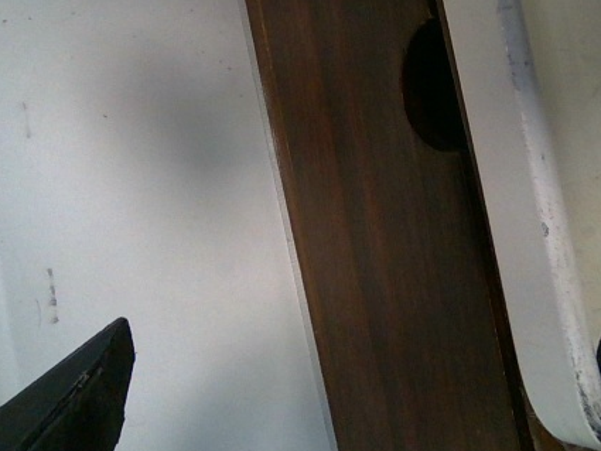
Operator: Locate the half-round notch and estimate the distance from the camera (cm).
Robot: <429, 89>, 17cm
